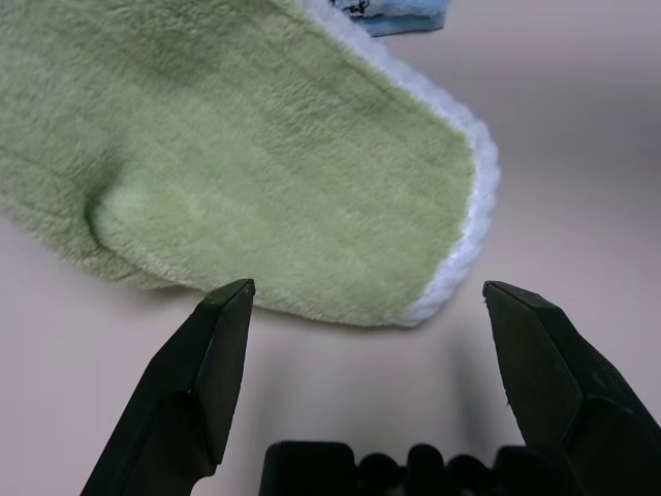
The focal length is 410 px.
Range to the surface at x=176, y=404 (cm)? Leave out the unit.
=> 7.2
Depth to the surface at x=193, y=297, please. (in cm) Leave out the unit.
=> 21.1
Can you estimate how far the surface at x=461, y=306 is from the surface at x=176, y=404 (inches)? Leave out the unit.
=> 5.4
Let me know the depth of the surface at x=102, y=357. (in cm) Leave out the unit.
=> 20.2
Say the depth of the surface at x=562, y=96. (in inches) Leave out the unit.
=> 9.7
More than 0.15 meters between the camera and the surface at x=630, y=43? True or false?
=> True
